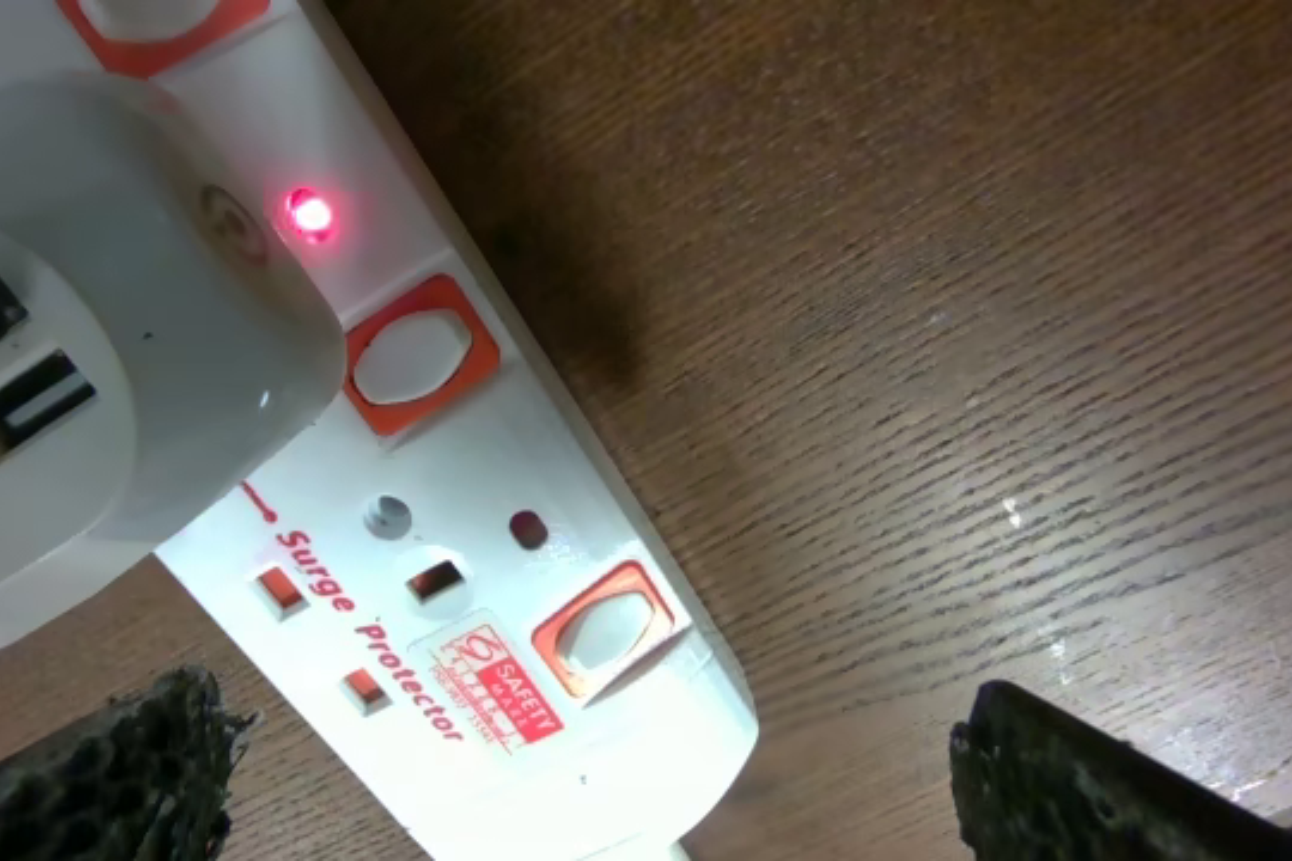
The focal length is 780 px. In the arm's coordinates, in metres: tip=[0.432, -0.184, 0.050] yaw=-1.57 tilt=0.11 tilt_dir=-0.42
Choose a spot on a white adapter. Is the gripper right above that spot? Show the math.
White adapter: at (37, 410)
Spot straight below the gripper: (592, 582)
Error right in the picture ≈ -0.055 m
Error up in the picture ≈ 0.040 m
Picture right, in the arm's axes = (cos(yaw), sin(yaw)) = (cos(-1.57), sin(-1.57)) = (0.001, -1.000)
Picture up, in the arm's axes = (-sin(yaw), cos(yaw)) = (1.000, 0.001)
Move = error right * picture right + error up * picture up = -0.055 * (0.001, -1.000) + 0.040 * (1.000, 0.001) = (0.040, 0.055) m
New position = tip + move = (0.432, -0.184) + (0.040, 0.055) = (0.472, -0.129) m
Length of the move = sqrt(0.040^2 + 0.055^2) = 0.068 m
Lined up (within 0.02 m)? 0.068 >= 0.02, so no
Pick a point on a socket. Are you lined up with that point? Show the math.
Socket: at (462, 575)
Spot straight below the gripper: (592, 582)
Error right in the picture ≈ -0.020 m
Error up in the picture ≈ 0.002 m
Picture right, in the arm's axes = (cos(yaw), sin(yaw)) = (cos(-1.57), sin(-1.57)) = (0.001, -1.000)
Picture up, in the arm's axes = (-sin(yaw), cos(yaw)) = (1.000, 0.001)
Move = error right * picture right + error up * picture up = -0.020 * (0.001, -1.000) + 0.002 * (1.000, 0.001) = (0.002, 0.020) m
New position = tip + move = (0.432, -0.184) + (0.002, 0.020) = (0.434, -0.164) m
Length of the move = sqrt(0.002^2 + 0.020^2) = 0.02010 m
Lined up (within 0.02 m)? 0.02010 >= 0.02, so no
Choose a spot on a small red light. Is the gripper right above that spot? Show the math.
Small red light: at (309, 216)
Spot straight below the gripper: (592, 582)
Error right in the picture ≈ -0.037 m
Error up in the picture ≈ 0.057 m
Picture right, in the arm's axes = (cos(yaw), sin(yaw)) = (cos(-1.57), sin(-1.57)) = (0.001, -1.000)
Picture up, in the arm's axes = (-sin(yaw), cos(yaw)) = (1.000, 0.001)
Move = error right * picture right + error up * picture up = -0.037 * (0.001, -1.000) + 0.057 * (1.000, 0.001) = (0.057, 0.037) m
New position = tip + move = (0.432, -0.184) + (0.057, 0.037) = (0.489, -0.147) m
Length of the move = sqrt(0.057^2 + 0.037^2) = 0.068 m
Lined up (within 0.02 m)? 0.068 >= 0.02, so no
